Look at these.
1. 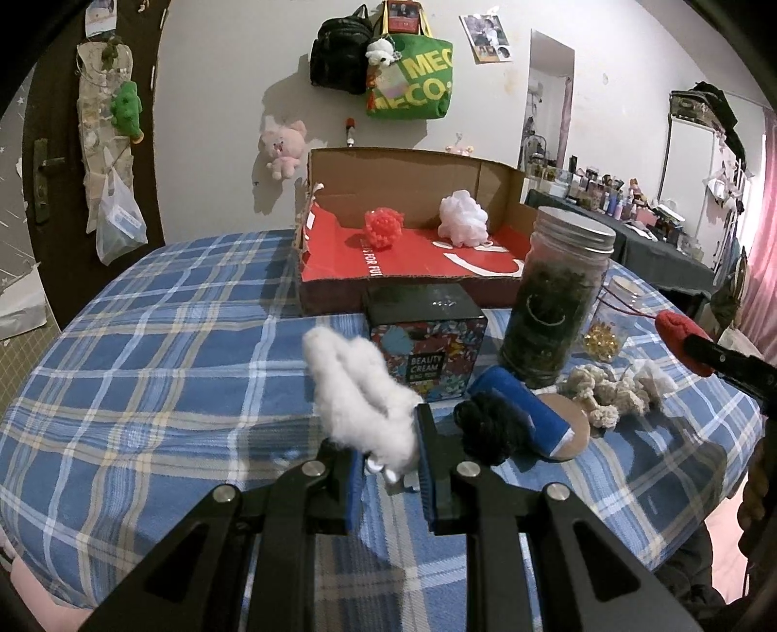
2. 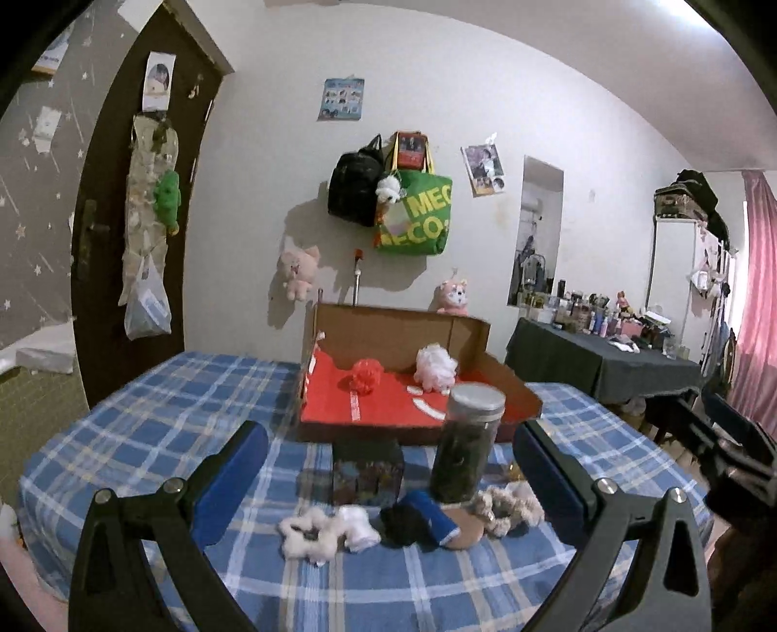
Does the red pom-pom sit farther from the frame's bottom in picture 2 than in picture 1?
No
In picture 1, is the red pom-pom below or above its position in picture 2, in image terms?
Above
